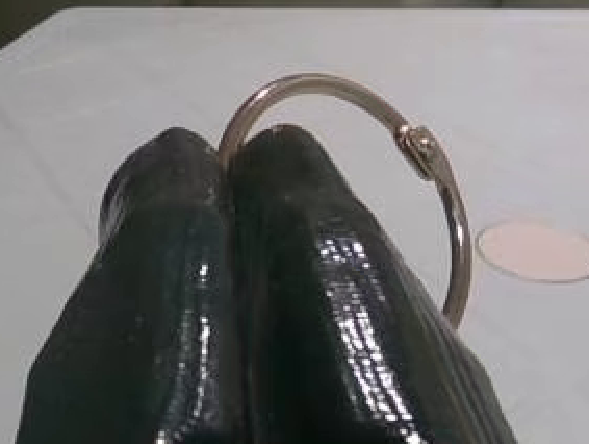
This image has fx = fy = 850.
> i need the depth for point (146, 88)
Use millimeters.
About 564 mm from the camera.
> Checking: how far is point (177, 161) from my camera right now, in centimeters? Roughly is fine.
Depth: 9 cm.
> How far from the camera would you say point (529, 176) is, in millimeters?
Somewhere near 431 mm.
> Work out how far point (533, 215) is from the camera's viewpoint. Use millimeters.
Close to 396 mm.
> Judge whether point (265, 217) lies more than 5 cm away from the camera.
yes
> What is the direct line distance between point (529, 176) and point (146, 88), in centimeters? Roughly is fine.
I get 26 cm.
